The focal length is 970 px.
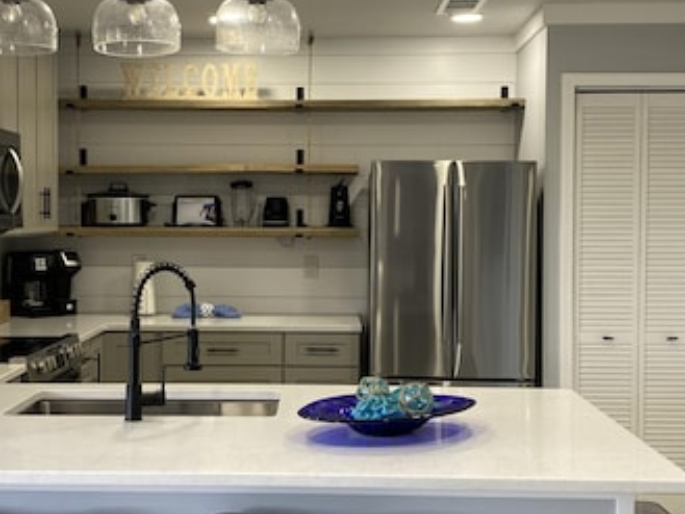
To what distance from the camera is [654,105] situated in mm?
4685

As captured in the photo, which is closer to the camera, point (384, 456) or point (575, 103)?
point (384, 456)

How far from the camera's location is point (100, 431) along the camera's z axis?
2447mm

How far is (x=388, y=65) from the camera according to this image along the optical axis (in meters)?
5.39

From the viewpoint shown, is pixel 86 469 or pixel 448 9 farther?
pixel 448 9

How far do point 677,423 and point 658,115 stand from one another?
1.47 metres

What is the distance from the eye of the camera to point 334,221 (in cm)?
531

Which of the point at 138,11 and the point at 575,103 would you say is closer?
the point at 138,11

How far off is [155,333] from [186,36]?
1652 mm

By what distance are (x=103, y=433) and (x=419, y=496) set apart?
2.63 feet

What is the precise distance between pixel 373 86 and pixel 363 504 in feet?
11.1

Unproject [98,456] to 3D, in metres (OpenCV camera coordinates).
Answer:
(-0.55, 0.45, 2.19)

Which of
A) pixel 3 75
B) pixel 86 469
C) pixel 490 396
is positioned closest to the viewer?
pixel 86 469

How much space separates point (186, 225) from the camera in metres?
5.26

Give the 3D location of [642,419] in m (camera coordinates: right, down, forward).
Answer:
(1.44, 0.78, 4.75)

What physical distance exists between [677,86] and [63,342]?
3.04 m

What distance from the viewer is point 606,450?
2332 mm

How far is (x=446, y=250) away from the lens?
4.66 metres

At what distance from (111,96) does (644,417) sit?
323cm

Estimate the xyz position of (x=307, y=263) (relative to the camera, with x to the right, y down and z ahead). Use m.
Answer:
(-0.20, 0.04, 5.46)

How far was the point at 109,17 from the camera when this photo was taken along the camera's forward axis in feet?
7.65

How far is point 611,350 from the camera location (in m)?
4.76

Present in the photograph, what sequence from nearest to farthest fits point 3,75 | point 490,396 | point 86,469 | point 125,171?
point 86,469 → point 490,396 → point 3,75 → point 125,171
